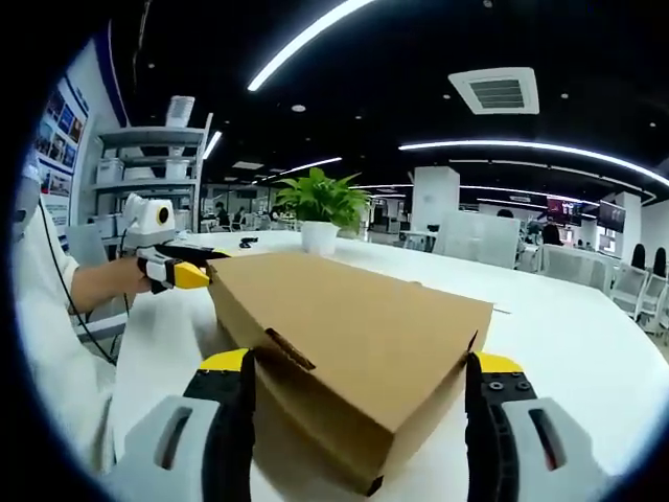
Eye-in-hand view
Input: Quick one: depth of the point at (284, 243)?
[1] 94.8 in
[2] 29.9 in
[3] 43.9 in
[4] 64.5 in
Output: 3
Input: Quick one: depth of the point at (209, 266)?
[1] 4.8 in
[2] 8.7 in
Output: 2
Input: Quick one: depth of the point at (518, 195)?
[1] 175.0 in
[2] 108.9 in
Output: 1
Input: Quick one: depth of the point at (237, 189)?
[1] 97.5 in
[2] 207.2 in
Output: 2
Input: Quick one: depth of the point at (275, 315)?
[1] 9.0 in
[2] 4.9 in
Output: 2
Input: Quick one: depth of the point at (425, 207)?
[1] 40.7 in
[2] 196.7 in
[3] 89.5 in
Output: 2
